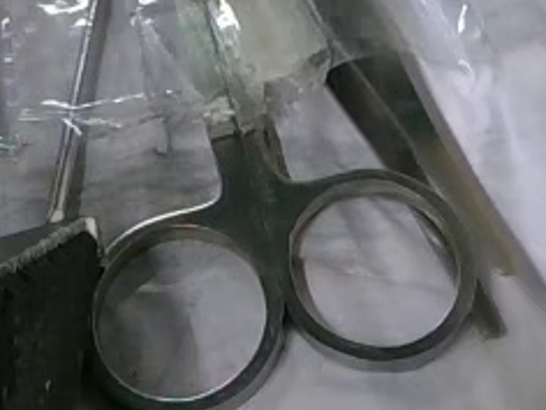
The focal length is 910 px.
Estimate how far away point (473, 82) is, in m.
0.116
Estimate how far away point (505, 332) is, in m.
0.092
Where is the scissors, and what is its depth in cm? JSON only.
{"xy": [260, 218], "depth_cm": 10.2}
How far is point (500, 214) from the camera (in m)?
0.102
